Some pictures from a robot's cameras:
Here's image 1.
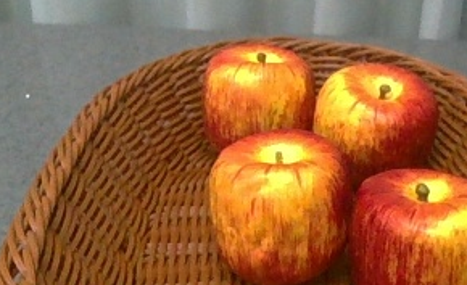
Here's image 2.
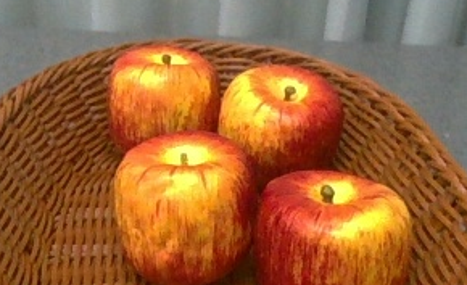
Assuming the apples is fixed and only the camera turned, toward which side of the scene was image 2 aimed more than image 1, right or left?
right

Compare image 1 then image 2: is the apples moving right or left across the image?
left

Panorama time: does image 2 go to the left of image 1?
no

